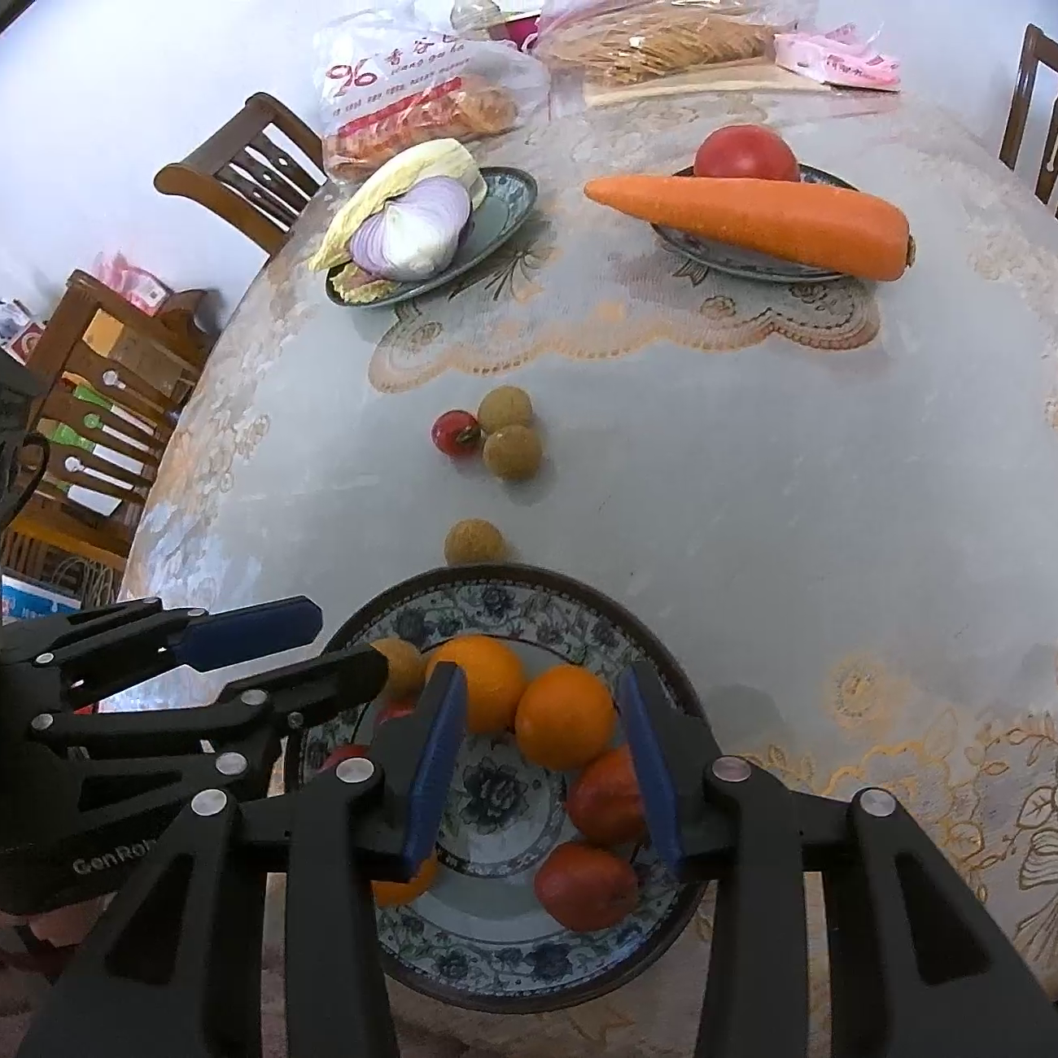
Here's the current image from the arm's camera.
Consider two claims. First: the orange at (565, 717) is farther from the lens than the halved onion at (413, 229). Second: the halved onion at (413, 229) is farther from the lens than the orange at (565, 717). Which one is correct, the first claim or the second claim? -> The second claim
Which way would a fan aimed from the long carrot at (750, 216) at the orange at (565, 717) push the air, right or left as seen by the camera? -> Left
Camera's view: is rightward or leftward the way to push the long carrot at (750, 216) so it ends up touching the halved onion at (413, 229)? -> Leftward
